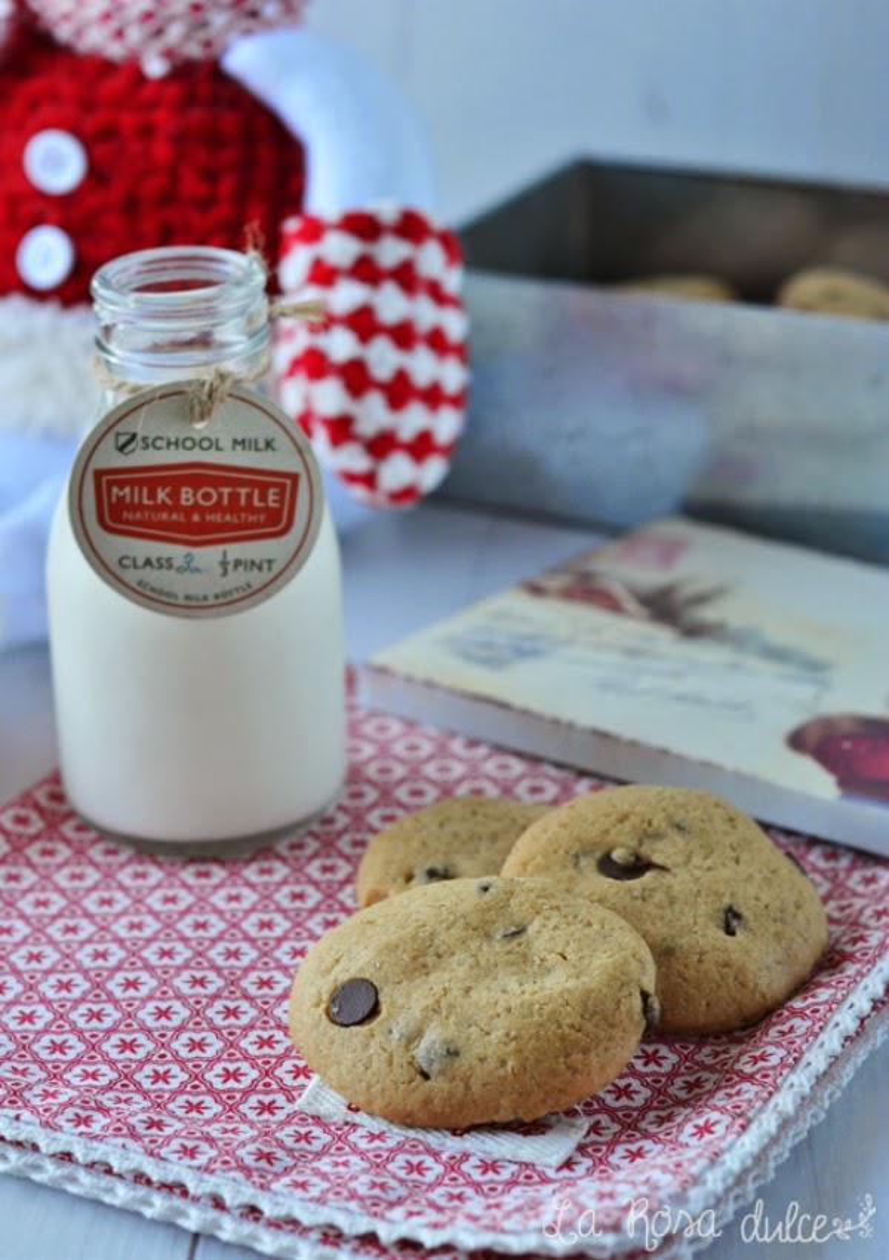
(1) 0.2 m: is the round paper label farther than that from the camera? Answer in JSON.
Solution: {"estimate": true}
(2) Distance of the spot at (646, 418) from camera < 0.3 m? Answer in JSON.
Solution: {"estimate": false}
(3) How far away does the chocolate chip cookie at (471, 1001) sit from the point where this was shot in m? Answer in JSON.
Solution: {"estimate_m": 0.445}
(4) At what distance from the camera does the spot at (24, 303) appear in m? Answer in JSON.
Solution: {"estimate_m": 0.630}
(5) please estimate depth for the glass milk bottle
Give it in m. Answer in JSON.
Solution: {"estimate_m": 0.505}
(6) i need the depth for the spot at (240, 426)
Give it in m. Answer in JSON.
Solution: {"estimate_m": 0.505}
